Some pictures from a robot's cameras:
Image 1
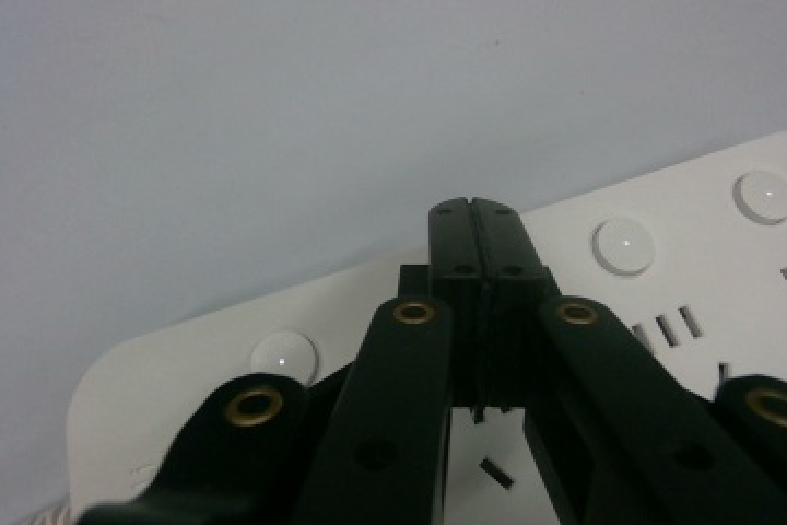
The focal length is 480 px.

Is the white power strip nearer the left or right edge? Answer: Right
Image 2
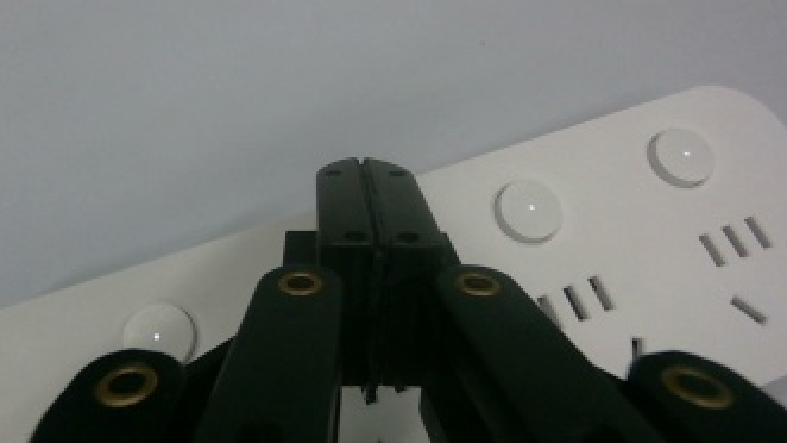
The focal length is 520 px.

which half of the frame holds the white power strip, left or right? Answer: Right
